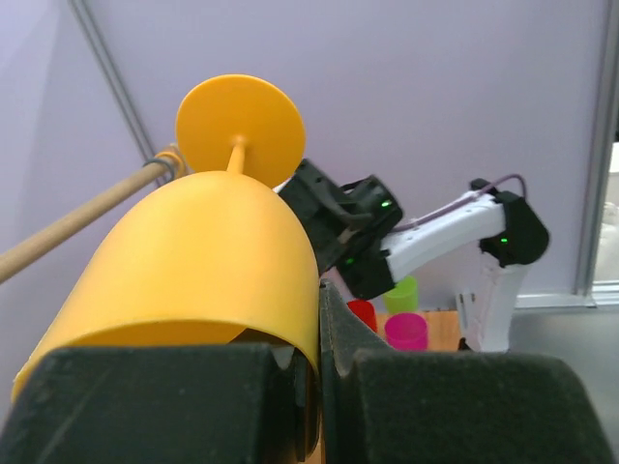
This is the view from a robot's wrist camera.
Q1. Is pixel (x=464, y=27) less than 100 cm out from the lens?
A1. yes

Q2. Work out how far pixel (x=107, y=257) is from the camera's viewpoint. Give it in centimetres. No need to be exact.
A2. 9

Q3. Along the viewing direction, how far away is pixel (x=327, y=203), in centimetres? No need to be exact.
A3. 38

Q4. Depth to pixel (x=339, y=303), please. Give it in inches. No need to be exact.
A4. 4

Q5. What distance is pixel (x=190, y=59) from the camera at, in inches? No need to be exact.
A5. 32

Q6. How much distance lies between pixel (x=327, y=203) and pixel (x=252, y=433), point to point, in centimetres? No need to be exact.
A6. 35

